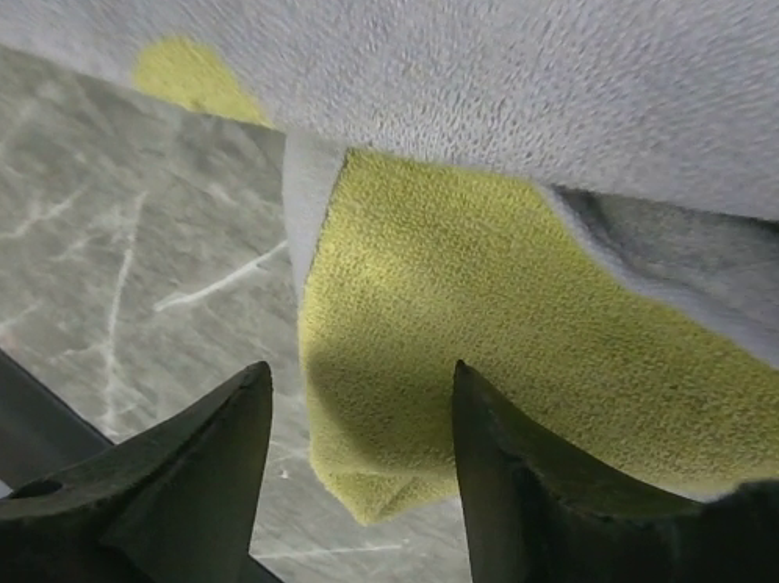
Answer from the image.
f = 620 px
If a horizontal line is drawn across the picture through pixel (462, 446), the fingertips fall above it.
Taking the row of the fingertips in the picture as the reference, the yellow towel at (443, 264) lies above it.
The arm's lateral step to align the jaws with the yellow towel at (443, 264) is 19 mm to the right.
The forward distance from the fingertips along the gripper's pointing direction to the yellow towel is 17 mm.
